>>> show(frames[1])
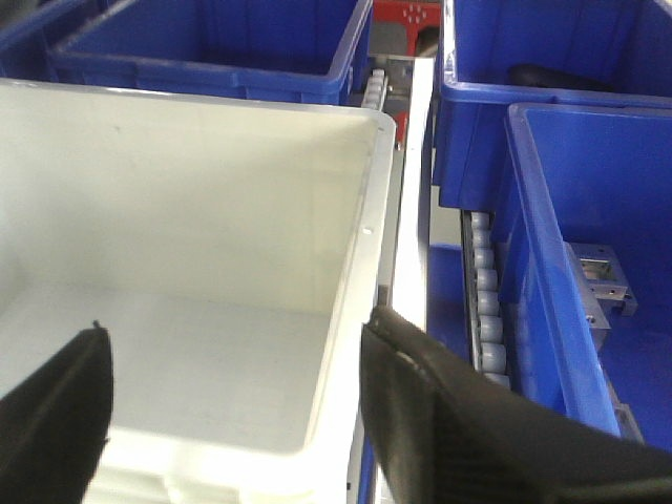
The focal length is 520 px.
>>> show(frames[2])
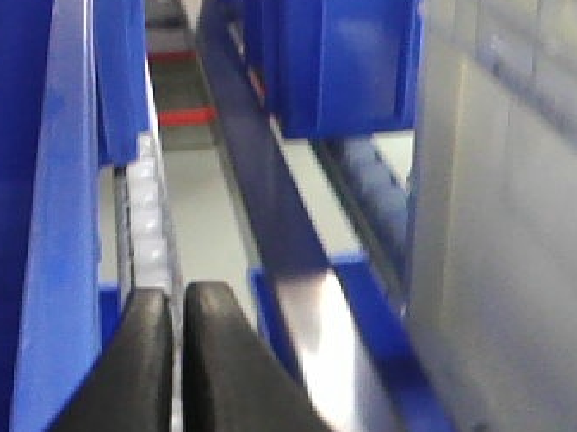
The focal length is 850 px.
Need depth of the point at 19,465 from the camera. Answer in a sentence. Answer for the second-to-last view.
The depth of the point at 19,465 is 7.7 cm.
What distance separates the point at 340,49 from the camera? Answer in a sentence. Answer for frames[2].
Along the camera's viewing axis, the point at 340,49 is 60.3 cm out.
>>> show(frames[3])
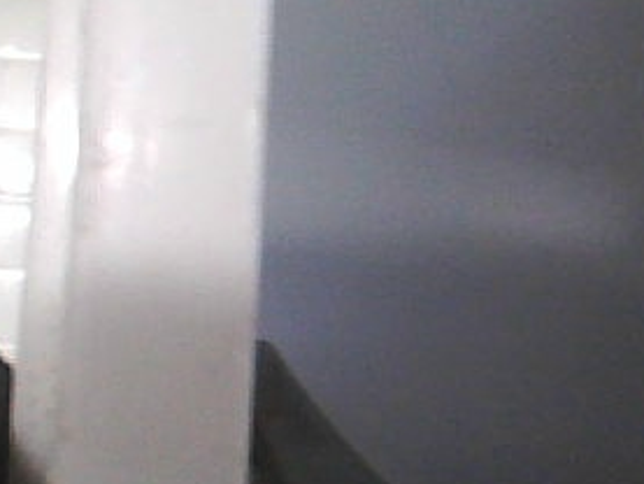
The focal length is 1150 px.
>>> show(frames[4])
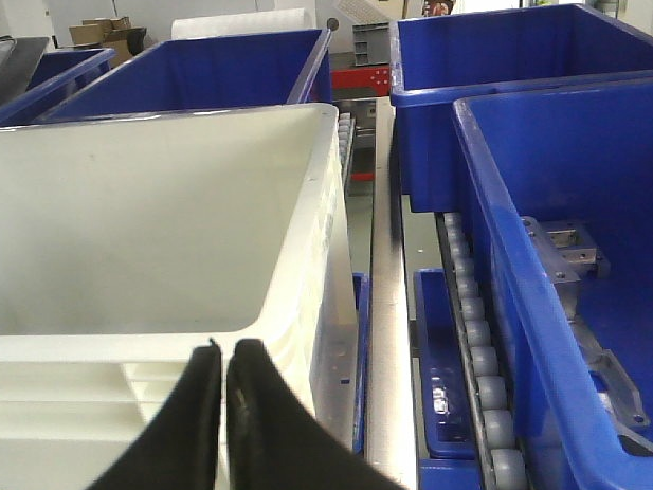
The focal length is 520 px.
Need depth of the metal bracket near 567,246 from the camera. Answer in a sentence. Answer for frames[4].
Looking through the camera, the metal bracket near 567,246 is about 57.6 cm away.
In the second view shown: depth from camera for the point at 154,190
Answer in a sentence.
From the lens, the point at 154,190 is about 58.0 cm away.
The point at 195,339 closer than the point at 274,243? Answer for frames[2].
Yes
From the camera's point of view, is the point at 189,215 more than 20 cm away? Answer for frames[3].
No
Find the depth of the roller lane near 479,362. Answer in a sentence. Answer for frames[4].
Relative to the camera, the roller lane near 479,362 sits at a depth of 47.4 cm.
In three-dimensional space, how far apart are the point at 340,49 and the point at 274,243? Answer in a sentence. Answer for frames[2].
The distance separating the point at 340,49 and the point at 274,243 is roughly 18.7 cm.
